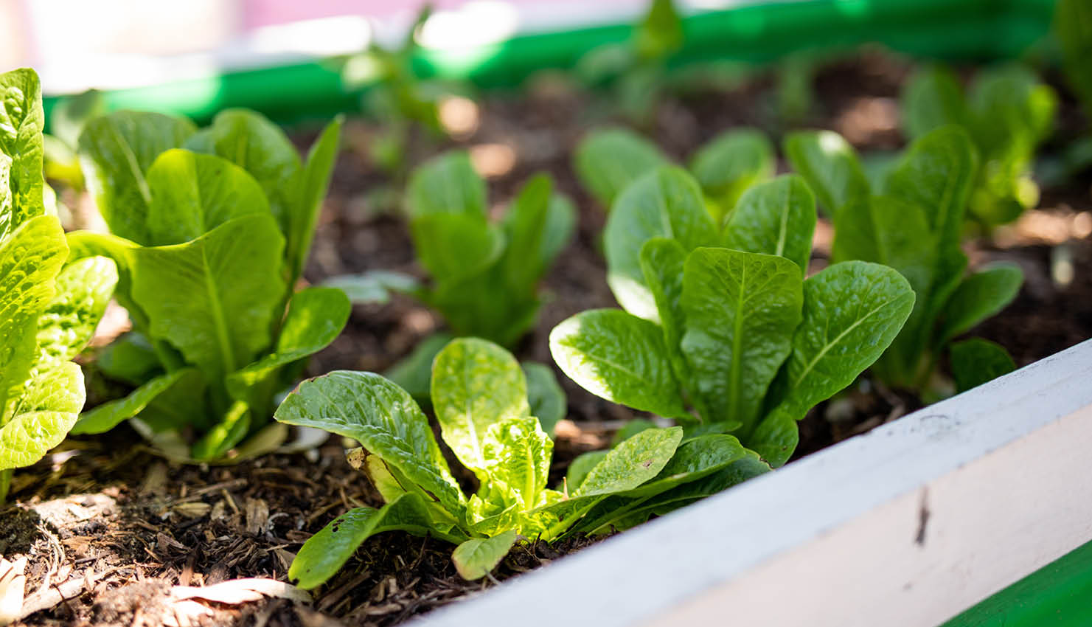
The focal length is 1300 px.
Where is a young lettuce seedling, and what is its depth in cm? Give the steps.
Location: (490, 456)
Opposite edges: (276, 416), (765, 469)
Size in pixels = √((765 - 276)² + (469 - 416)²) = 492 px
Physical size ≈ 17.4 cm
Distance = focal length · physical size / size in pixels = 1300 · 17.4 / 492 = 46.0 cm
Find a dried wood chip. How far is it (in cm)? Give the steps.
Location: (242, 591)
Opposite edges: (170, 592), (309, 594)
Size in pixels = √((309 - 170)² + (594 - 592)²) = 139 px
Physical size ≈ 4.7 cm
Distance = focal length · physical size / size in pixels = 1300 · 4.7 / 139 = 44.0 cm
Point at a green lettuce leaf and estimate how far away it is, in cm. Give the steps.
Location: (376, 427)
Opposite edges: (304, 381), (465, 497)
Size in pixels = √((465 - 304)² + (497 - 381)²) = 198 px
Physical size ≈ 6.9 cm
Distance = focal length · physical size / size in pixels = 1300 · 6.9 / 198 = 45.3 cm
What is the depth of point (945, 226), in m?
0.549
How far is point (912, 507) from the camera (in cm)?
40.2
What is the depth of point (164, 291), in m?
0.496
